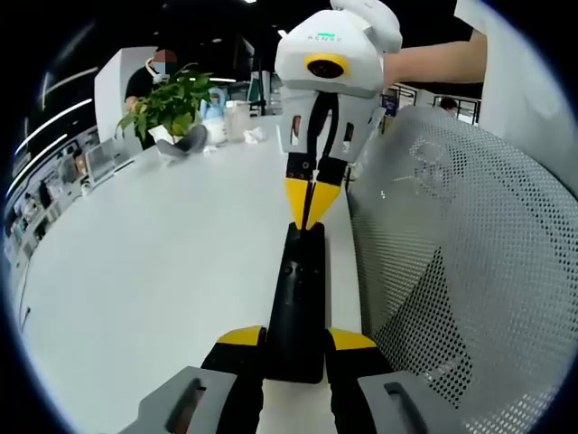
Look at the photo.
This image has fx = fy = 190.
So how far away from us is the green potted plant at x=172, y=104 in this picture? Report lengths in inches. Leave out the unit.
15.1

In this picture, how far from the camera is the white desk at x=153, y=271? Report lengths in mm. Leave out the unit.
162

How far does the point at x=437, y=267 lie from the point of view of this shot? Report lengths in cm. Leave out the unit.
11.8

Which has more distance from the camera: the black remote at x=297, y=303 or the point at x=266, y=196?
point at x=266, y=196

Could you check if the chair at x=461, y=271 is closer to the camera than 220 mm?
Yes.

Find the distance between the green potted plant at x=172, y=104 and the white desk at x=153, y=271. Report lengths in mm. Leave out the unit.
545

